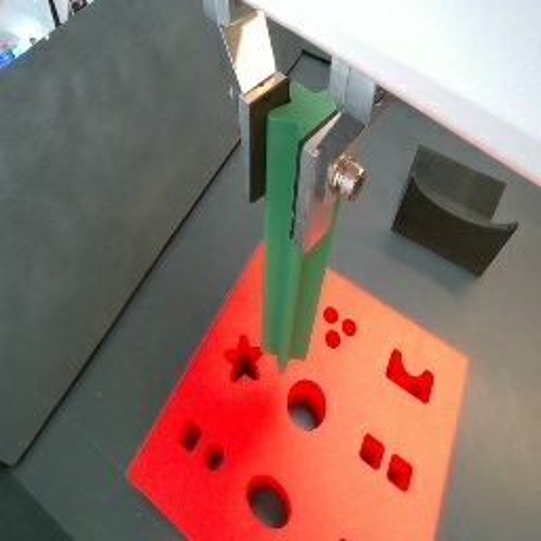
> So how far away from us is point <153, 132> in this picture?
41.7 centimeters
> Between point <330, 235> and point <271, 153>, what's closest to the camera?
point <271, 153>
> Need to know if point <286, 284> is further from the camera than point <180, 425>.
no
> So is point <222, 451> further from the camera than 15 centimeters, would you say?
yes
